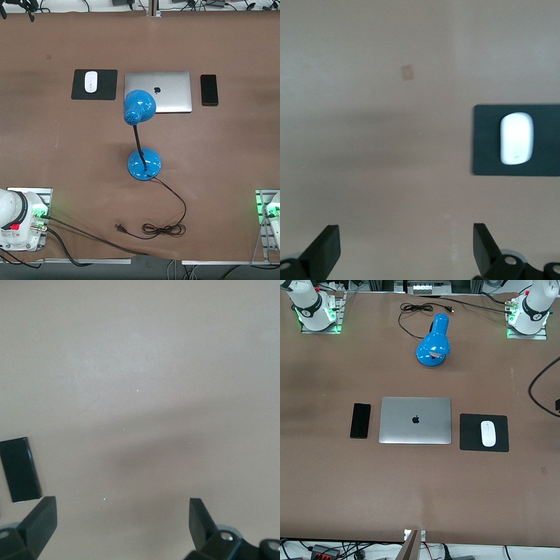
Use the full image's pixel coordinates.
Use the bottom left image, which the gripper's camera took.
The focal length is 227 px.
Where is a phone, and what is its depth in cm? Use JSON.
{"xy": [18, 468], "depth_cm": 55.2}
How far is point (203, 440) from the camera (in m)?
0.556
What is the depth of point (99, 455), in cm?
55.4
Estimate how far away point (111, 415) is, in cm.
54.0
